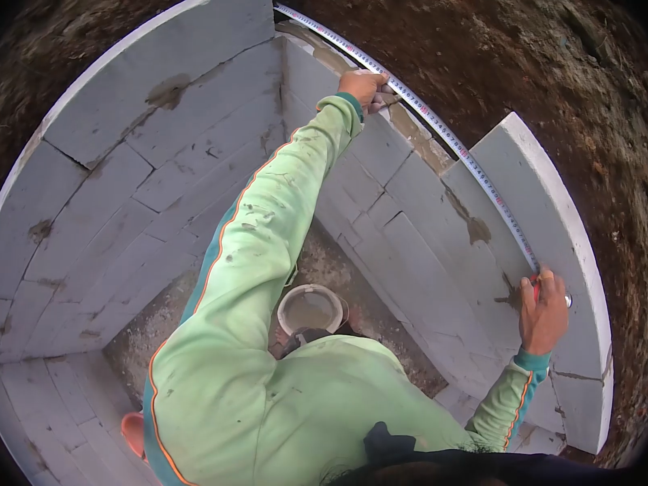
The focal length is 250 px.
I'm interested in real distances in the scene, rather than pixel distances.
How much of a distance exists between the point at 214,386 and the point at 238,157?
0.891 metres

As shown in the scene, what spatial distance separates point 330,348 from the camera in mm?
466

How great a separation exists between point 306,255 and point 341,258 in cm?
20.1

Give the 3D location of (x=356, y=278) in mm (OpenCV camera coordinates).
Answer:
(184, 201, 1388)

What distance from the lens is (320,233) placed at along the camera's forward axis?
4.661 feet

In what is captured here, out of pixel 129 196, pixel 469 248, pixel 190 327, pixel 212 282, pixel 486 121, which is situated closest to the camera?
pixel 190 327

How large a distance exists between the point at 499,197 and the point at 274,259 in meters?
0.362

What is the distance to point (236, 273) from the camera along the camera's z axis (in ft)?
0.798

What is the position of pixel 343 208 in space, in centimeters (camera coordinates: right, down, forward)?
(7.8, -14.1, 100.8)

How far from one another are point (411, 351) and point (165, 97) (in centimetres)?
160.4

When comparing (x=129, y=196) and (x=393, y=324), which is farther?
(x=393, y=324)

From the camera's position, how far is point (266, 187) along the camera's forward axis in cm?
29.1

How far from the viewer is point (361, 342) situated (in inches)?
19.23

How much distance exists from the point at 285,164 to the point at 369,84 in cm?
19.9

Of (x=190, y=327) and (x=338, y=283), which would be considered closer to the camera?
(x=190, y=327)

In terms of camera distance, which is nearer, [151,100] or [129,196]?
[151,100]

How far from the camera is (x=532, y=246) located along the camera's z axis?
312mm

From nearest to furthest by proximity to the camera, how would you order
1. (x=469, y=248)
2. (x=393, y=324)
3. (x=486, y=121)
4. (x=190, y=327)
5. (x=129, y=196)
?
(x=190, y=327)
(x=486, y=121)
(x=469, y=248)
(x=129, y=196)
(x=393, y=324)

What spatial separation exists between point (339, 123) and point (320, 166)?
0.074 meters

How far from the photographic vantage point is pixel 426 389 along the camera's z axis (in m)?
1.246

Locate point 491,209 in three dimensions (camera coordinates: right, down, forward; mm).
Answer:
(300, -59, 372)

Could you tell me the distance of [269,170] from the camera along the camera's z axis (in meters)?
0.302

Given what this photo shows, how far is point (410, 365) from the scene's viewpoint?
132.4cm
